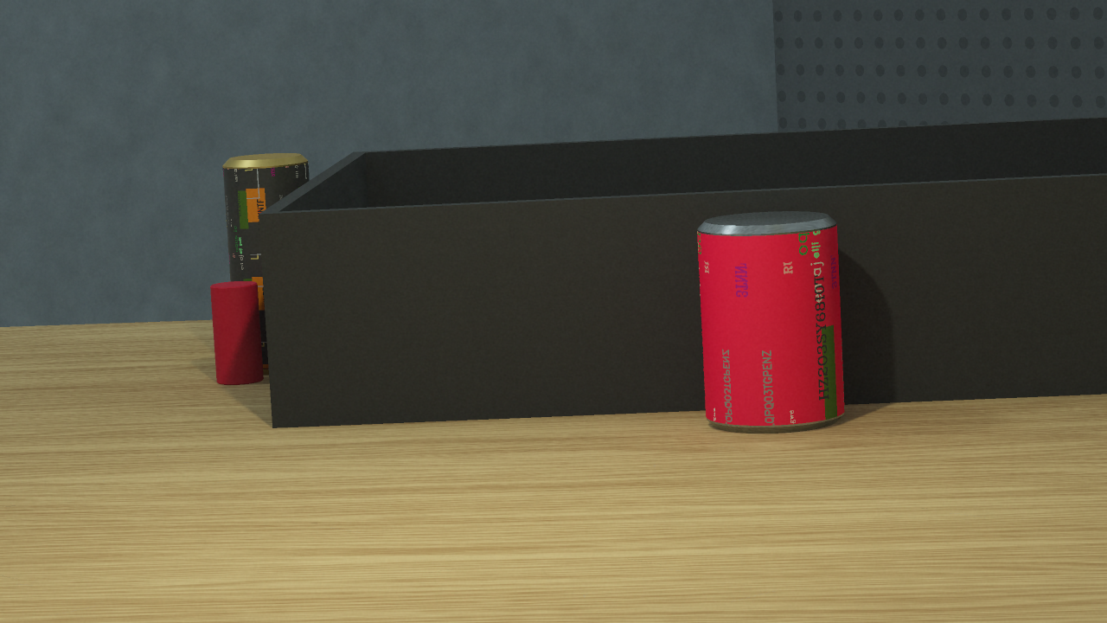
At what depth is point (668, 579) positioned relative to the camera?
129.7cm

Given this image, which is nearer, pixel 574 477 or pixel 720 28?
pixel 574 477

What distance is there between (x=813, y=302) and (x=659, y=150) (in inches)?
18.85

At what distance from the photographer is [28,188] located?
204.03 inches

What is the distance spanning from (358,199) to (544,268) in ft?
1.217

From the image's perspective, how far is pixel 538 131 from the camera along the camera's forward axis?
5935 millimetres

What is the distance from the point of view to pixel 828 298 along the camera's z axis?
1.627m

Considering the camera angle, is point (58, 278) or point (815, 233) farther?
point (58, 278)

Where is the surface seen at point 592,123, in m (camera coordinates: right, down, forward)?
(0.077, -0.366, 6.028)

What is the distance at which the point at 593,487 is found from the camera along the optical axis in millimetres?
1505

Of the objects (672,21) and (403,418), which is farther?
(672,21)

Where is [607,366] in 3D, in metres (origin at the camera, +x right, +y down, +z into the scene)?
(0.030, 0.030, 1.709)

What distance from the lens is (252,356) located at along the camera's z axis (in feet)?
6.208

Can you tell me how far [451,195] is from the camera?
2.096m

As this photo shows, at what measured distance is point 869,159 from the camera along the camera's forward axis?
2074mm

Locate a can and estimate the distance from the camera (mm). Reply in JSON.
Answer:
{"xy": [771, 321], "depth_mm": 1614}

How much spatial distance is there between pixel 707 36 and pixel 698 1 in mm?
76

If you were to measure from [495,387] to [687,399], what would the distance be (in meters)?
0.106
